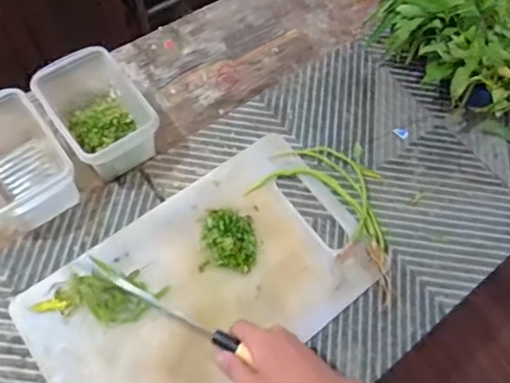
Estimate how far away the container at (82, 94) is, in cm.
69.9
